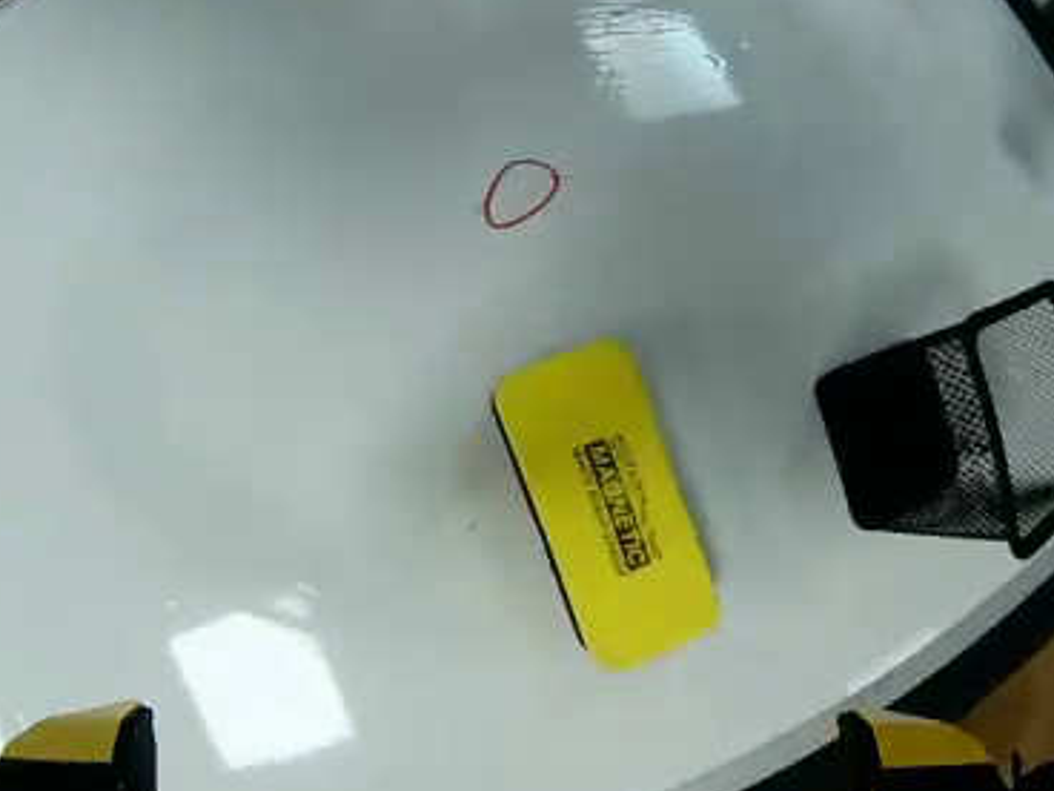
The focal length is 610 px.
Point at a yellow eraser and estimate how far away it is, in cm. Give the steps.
Pixel: (574, 414)
Endpoints: (554, 356), (664, 651)
Size in the image = √((664 − 554)² + (651 − 356)²) = 315 px
Actual size ≈ 10.8 cm
Distance = focal length × actual size ÷ size in the image = 610 × 10.8 ÷ 315 = 20.9 cm
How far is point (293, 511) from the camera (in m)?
0.219
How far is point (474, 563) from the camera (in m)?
0.222
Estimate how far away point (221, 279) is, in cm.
22.1
